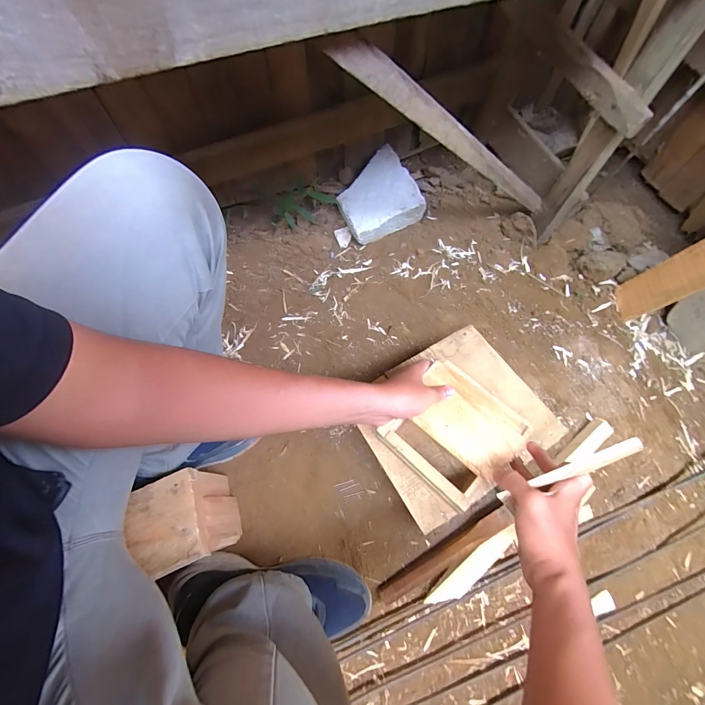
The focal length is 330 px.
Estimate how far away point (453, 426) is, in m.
0.441
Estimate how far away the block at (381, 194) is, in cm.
91.7
